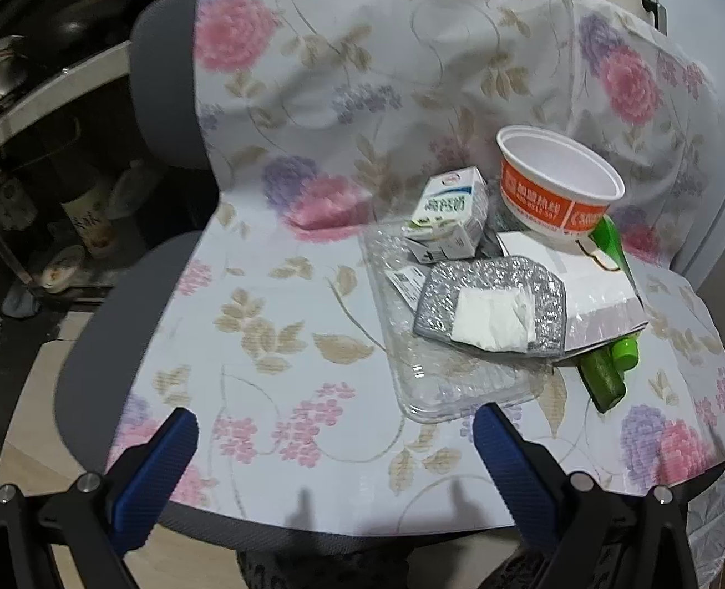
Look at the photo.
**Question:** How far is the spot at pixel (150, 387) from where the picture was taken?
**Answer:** 265 mm

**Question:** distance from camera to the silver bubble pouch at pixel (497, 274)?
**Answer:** 296 mm

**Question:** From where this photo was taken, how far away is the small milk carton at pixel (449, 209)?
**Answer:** 346 mm

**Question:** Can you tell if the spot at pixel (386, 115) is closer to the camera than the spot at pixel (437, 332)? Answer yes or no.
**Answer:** no

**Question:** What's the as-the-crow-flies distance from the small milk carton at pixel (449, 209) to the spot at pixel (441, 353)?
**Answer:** 156 mm

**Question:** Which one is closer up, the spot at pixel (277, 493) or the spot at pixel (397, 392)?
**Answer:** the spot at pixel (277, 493)

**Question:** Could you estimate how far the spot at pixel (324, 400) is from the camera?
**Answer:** 259 mm

